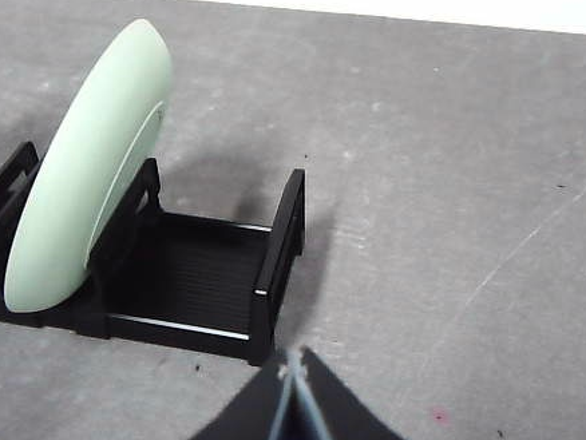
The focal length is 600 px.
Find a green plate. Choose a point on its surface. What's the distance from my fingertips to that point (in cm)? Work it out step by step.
Where the fingertips would meet: pixel (299, 391), depth ≈ 12.3 cm
Green plate: pixel (90, 182), depth ≈ 30.7 cm
Ahead = object depth − fingertip depth = 30.7 − 12.3 = 18.4 cm
Right of the fingertips ≈ -10.4 cm
Down from the fingertips ≈ -6.2 cm
Distance = √(ahead² + right² + down²) = √(18.4² + (-10.4)² + (-6.2)²) = 22.0 cm
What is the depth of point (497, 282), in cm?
45.7
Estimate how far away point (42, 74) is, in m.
0.66
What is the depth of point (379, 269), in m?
0.47
